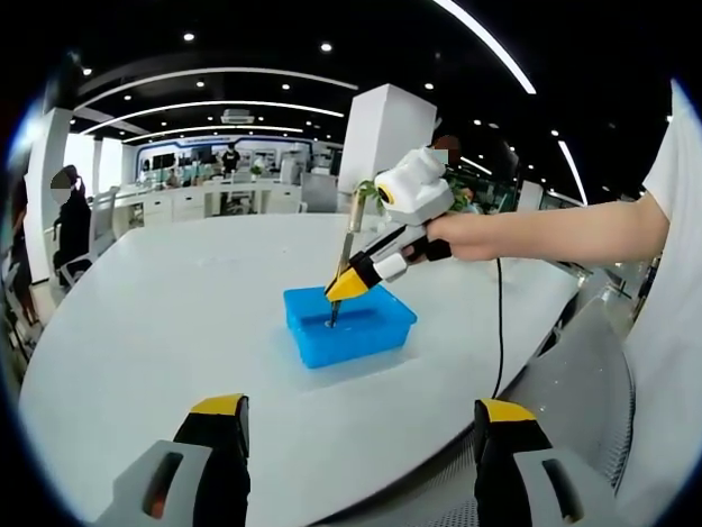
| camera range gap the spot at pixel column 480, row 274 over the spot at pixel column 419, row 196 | 18.7 inches. |
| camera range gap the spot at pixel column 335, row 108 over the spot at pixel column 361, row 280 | 148.8 inches. |
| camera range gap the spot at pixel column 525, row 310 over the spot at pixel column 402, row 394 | 10.0 inches. |
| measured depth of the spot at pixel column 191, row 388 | 8.1 inches. |
